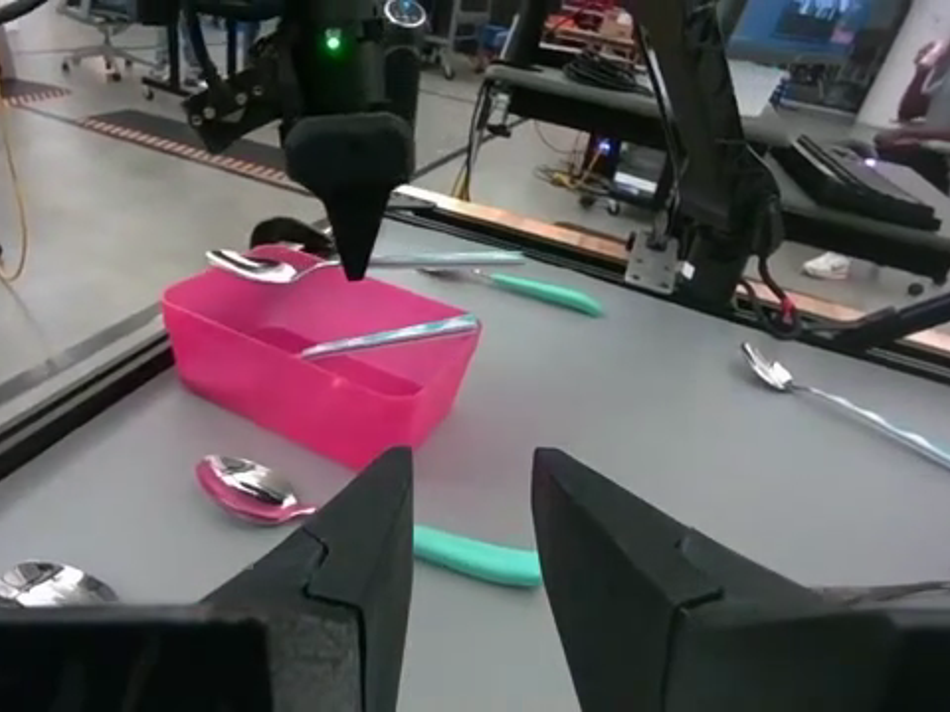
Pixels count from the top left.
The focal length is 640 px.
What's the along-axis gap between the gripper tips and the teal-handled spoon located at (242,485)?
around 20.3 cm

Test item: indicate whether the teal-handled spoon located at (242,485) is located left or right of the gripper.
left

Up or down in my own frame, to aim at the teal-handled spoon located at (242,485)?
down

